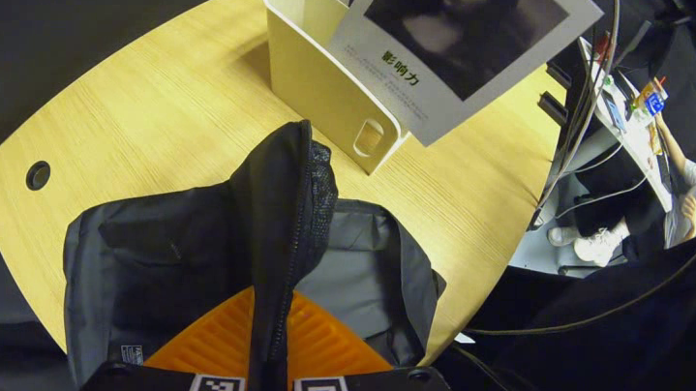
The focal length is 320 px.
the table at (151, 109) distance to camera: 0.392 meters
real distance the table at (151, 109) to the spot at pixel (293, 368): 0.473 meters
distance the bookshelf at (316, 71) to the spot at pixel (159, 55): 0.326 meters
farthest of the dark schoolbag at (151, 264) and the held book at (470, 22): the dark schoolbag
the bookshelf at (316, 71) distance from lens: 0.331 meters
